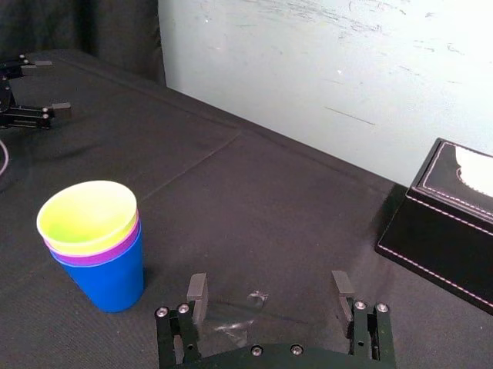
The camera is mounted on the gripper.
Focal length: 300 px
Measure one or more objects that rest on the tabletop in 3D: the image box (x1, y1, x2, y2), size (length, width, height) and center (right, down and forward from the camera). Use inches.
1. blue plastic cup: [55, 227, 144, 313]; [2.2, 0.7, 3.1]; [-4.0, 3.2, 9.4] in

